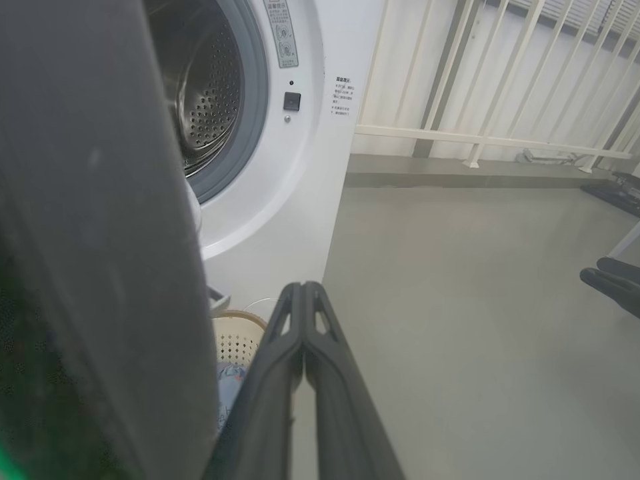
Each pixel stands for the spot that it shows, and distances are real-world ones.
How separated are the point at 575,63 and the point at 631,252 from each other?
0.826 m

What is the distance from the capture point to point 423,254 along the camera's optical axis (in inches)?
40.26

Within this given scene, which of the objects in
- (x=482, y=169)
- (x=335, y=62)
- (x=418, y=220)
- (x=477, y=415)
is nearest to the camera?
(x=335, y=62)

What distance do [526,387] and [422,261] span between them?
414mm

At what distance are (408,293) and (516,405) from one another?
32.0cm

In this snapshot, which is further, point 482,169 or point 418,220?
point 482,169

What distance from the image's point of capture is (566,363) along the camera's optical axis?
2.396 feet

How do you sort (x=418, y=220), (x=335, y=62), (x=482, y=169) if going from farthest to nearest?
(x=482, y=169) → (x=418, y=220) → (x=335, y=62)

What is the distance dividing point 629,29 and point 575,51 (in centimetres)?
28.1

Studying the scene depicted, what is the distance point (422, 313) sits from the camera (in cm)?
80.1

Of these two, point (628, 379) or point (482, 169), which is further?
point (482, 169)

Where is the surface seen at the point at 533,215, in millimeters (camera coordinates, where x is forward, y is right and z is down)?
(1380, 883, -101)

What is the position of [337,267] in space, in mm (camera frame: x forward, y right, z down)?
(902, 44, 74)

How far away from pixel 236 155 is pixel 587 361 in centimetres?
86.7

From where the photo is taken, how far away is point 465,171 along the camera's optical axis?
149.2cm

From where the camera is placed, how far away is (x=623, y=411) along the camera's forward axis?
64.5cm

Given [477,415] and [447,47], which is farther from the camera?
[447,47]

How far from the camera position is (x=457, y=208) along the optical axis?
134.4 cm

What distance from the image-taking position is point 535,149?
5.320ft

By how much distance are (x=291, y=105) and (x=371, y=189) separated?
3.189ft

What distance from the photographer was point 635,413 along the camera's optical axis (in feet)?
2.119

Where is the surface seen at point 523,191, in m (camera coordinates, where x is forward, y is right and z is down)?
(1.614, 0.986, -0.239)

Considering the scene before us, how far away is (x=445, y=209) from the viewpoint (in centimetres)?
131.6
